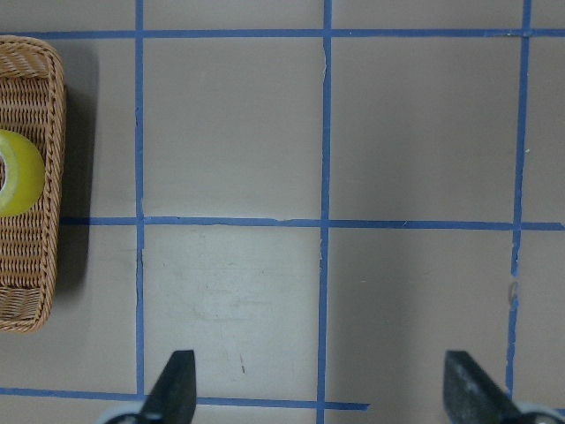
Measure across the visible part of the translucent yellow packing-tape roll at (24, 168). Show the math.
Real size ≈ 9.5 cm
Edge pixels: (22, 135), (22, 212)
Size in pixels = 212 - 135 = 77 px
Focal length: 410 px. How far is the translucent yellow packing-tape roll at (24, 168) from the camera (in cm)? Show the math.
Depth = focal length × real size / size in pixels = 410 × 9.5 / 77 = 50.6 cm
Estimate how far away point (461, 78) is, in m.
0.509
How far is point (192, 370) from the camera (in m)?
0.140
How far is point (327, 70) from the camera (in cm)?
51.7
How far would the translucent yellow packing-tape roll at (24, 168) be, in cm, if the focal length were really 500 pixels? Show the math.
Depth = focal length × real size / size in pixels = 500 × 9.5 / 77 = 61.7 cm
